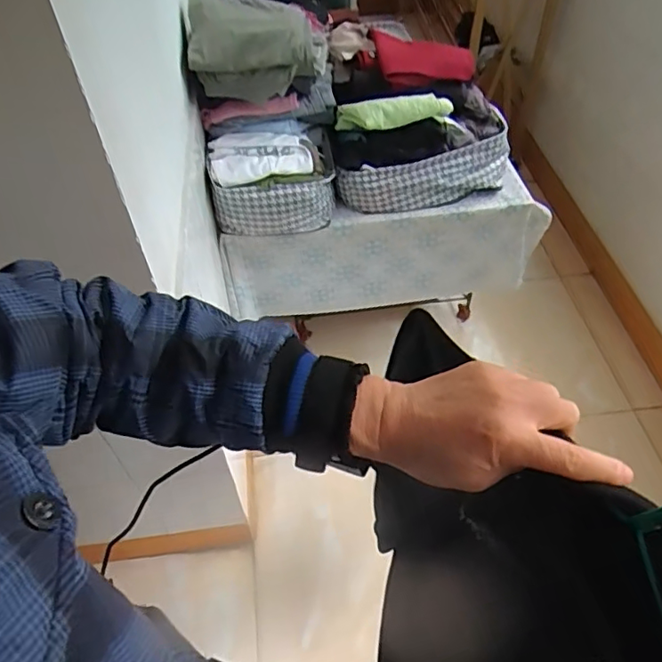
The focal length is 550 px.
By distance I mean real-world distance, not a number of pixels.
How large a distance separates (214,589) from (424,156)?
1.24 m

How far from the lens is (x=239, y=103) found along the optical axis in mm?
1227

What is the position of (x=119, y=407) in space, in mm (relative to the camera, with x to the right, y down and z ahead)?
(-143, 52, 374)

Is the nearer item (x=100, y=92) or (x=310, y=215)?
(x=100, y=92)

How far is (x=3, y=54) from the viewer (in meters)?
0.59

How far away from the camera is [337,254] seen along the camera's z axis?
4.797ft

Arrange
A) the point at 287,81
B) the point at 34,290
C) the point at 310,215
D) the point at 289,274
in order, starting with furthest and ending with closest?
the point at 289,274 > the point at 310,215 > the point at 287,81 > the point at 34,290

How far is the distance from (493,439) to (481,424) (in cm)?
1.1

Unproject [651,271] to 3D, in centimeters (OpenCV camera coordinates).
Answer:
(109.7, -20.2, 189.5)

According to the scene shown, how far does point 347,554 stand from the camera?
1498 mm

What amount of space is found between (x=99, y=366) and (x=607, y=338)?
2052 millimetres

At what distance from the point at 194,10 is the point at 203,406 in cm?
111.1

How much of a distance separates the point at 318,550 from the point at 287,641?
0.23 meters

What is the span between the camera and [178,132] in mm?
1192

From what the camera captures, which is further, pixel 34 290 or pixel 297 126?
pixel 297 126

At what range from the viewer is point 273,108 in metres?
1.26

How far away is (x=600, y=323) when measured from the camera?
206.3cm

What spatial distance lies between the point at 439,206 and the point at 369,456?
45.99 inches

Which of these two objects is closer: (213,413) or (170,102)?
(213,413)

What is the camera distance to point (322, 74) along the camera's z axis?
1239 millimetres

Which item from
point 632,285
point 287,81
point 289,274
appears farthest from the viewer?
point 632,285

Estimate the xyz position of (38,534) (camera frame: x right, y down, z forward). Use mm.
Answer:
(-122, 85, 231)

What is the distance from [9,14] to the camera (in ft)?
1.75
